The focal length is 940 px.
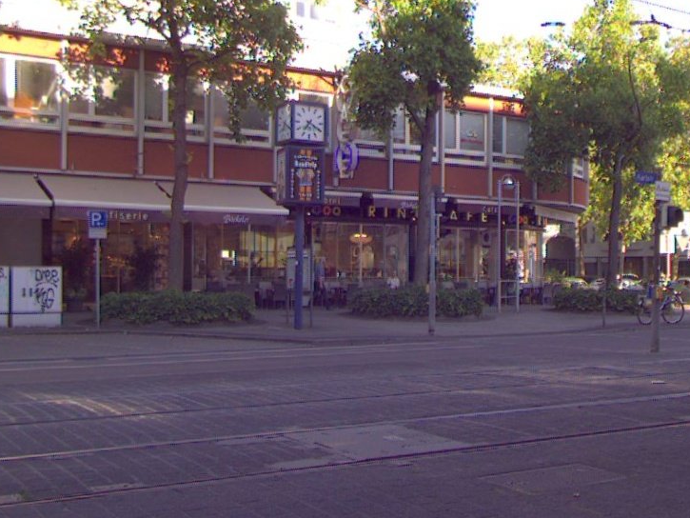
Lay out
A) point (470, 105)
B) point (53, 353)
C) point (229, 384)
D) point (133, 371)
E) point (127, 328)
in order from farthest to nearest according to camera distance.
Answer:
point (470, 105) > point (127, 328) > point (53, 353) > point (133, 371) > point (229, 384)

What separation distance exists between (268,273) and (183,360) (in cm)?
1875

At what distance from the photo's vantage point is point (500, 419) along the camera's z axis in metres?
8.26

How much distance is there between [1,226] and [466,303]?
1413 centimetres

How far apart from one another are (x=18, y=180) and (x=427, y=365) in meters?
17.0

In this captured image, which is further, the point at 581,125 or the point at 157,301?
the point at 581,125

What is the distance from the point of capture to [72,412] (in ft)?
28.9

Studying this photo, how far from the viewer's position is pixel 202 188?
94.6ft

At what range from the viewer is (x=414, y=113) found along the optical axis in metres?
29.0

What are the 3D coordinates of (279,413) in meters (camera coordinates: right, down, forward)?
(-0.58, 1.34, 8.48)

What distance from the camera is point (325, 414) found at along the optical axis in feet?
28.1

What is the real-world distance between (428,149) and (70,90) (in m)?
12.9

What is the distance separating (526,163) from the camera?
32735 millimetres

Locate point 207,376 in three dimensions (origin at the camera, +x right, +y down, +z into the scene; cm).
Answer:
(-166, 139, 1162)

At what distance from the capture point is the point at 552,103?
32.1 metres

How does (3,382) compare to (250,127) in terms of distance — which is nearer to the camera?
(3,382)

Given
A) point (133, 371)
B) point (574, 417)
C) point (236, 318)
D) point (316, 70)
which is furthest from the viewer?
point (316, 70)

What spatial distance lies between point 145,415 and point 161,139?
21.6 meters

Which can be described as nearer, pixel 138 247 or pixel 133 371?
pixel 133 371

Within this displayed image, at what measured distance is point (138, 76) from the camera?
28.9 m

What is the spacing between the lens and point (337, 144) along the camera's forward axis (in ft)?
105

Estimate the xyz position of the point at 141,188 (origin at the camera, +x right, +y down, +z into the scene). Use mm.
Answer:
(-5860, -1980, 27595)

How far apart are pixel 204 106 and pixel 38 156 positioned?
17.5ft
